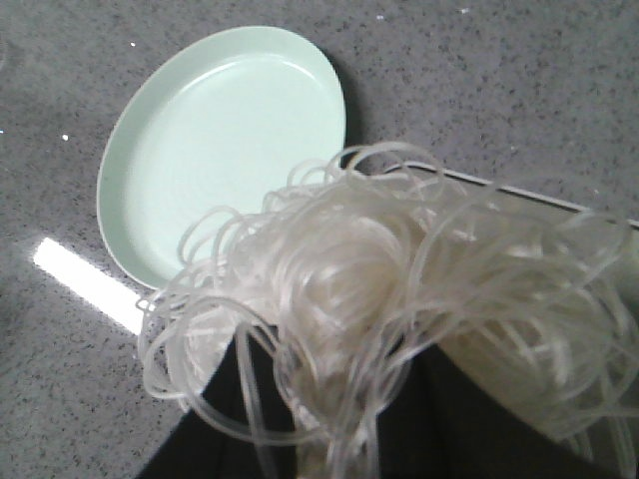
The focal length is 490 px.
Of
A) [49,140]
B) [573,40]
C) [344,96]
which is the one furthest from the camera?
[49,140]

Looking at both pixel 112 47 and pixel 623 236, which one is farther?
pixel 112 47

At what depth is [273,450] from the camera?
0.079 m

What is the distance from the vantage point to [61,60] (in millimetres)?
454

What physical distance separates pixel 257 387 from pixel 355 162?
0.688ft

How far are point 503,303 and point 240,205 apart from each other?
216mm

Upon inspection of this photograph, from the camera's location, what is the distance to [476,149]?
0.264 metres

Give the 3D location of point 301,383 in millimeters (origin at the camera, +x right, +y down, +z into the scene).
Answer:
(-3, 30, 94)

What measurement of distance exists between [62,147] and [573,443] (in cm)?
40.7

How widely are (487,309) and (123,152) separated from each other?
309 millimetres

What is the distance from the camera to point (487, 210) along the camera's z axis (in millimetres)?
199

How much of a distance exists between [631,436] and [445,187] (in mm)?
130

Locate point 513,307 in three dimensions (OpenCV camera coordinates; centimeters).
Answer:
(4.8, 2.0, 12.1)

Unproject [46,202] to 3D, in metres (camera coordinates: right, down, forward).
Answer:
(-0.214, -0.021, 0.393)

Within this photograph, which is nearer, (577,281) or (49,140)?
(577,281)

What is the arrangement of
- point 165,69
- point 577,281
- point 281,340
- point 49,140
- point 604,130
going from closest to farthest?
1. point 281,340
2. point 577,281
3. point 604,130
4. point 165,69
5. point 49,140

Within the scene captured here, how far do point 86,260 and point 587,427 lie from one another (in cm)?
31.7

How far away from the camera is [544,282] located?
13.0cm

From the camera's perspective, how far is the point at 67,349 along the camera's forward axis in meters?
0.331

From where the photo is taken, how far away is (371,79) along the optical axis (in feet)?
1.003

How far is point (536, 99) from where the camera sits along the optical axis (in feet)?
0.855

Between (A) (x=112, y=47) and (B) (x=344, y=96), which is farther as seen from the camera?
(A) (x=112, y=47)

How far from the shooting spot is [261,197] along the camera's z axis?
1.007 ft
